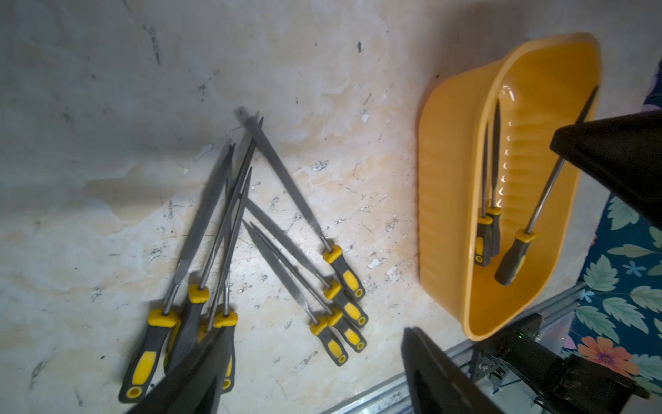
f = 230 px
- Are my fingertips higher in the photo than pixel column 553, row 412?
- yes
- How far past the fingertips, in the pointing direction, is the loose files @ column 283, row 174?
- 10 cm
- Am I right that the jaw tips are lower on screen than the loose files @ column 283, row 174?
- yes
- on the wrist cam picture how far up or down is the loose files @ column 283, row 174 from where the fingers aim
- up: 3 cm
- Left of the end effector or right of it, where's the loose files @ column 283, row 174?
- left
